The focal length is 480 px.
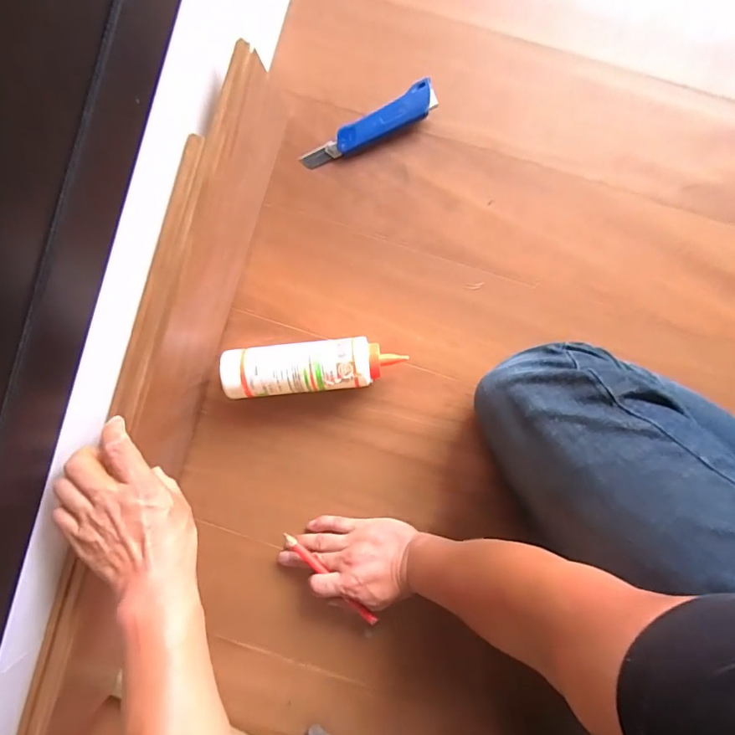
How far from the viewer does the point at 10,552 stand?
1.314 ft

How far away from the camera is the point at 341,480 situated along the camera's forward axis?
614mm

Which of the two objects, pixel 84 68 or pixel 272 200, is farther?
pixel 272 200

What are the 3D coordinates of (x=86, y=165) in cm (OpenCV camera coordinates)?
(-20.4, -14.7, 35.0)

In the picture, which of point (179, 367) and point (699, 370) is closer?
point (179, 367)

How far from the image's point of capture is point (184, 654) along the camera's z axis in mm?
377

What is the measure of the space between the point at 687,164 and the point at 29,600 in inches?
33.58

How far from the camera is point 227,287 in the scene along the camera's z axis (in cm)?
57.6

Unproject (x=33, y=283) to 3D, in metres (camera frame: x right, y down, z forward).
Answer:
(-0.237, -0.060, 0.342)

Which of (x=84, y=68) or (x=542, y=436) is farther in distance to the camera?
(x=542, y=436)

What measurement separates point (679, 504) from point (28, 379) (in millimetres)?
508

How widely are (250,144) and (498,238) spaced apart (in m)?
0.309

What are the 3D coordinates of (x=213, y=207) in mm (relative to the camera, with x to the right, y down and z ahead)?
(-154, -160, 481)

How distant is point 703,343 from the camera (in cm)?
58.3

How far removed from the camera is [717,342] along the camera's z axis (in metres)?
0.582

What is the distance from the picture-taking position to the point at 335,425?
612mm

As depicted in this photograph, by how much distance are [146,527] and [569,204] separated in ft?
1.869

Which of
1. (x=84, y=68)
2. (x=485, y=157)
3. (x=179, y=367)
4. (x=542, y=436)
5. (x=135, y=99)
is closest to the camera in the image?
(x=84, y=68)

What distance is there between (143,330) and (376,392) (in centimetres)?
27.3

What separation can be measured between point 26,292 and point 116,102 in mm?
156

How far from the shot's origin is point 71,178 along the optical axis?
0.343 metres

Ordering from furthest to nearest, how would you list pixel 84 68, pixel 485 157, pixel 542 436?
pixel 485 157, pixel 542 436, pixel 84 68

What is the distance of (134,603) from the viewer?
38.6 cm
